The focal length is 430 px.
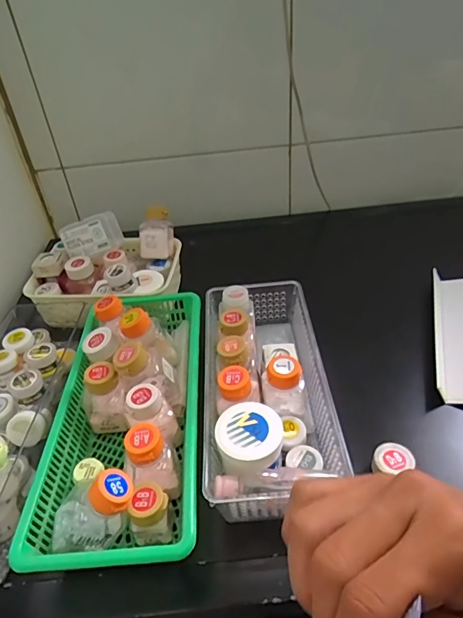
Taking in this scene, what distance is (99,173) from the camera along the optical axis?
73.9 centimetres

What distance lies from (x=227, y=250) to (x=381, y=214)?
27.5 cm

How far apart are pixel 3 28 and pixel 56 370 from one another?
0.480 meters

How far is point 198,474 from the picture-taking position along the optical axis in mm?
344

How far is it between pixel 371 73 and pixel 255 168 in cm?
26.3

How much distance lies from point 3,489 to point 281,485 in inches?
8.92

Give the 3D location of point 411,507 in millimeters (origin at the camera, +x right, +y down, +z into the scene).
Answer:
(80, 89, 192)

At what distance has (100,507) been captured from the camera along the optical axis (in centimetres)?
31.5

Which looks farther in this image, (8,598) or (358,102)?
(358,102)

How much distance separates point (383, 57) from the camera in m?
0.643

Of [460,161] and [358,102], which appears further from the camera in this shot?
[358,102]

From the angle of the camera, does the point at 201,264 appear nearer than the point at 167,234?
No

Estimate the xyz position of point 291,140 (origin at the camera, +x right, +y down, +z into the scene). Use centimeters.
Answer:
(9.7, -27.4, 69.9)

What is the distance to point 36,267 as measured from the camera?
1.827 ft

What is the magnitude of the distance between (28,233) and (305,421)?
0.566 m

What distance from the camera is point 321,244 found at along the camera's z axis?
30.21 inches

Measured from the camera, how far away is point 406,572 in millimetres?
169

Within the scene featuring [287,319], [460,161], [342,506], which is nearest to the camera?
[342,506]

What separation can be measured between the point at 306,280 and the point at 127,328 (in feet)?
1.351

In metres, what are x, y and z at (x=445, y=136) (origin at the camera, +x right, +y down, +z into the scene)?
(0.361, -0.291, 0.727)

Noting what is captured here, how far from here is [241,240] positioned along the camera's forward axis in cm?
77.2

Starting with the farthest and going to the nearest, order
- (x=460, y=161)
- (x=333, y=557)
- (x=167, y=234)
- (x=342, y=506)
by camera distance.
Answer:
(x=460, y=161), (x=167, y=234), (x=342, y=506), (x=333, y=557)

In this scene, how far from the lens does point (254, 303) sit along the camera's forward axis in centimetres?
52.5
